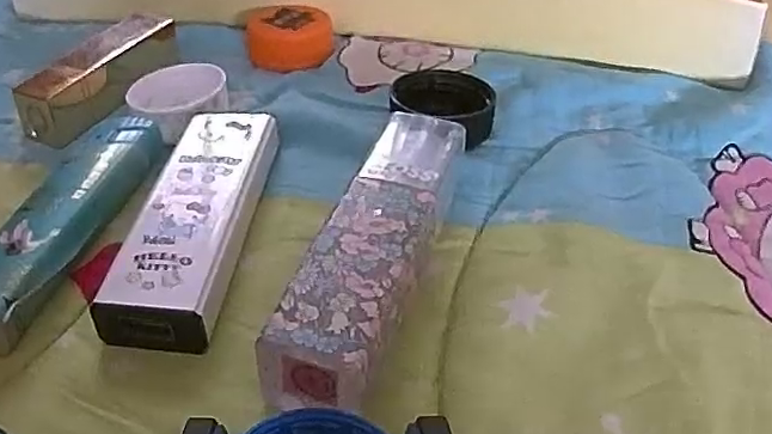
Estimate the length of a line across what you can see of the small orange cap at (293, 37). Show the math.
True size ~ 3.0 cm
Edge pixels: (245, 44), (334, 32)
Apparent size = sqrt((334 - 245)**2 + (44 - 32)**2) = 90 px
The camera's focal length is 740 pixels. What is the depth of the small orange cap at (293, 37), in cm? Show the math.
Depth = focal length * true size / apparent size = 740 * 3.0 / 90 = 24.7 cm
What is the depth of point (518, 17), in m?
0.240
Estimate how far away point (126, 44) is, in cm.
23.1
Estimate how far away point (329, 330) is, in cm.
13.0
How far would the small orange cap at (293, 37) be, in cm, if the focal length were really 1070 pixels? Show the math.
Depth = focal length * true size / apparent size = 1070 * 3.0 / 90 = 35.7 cm
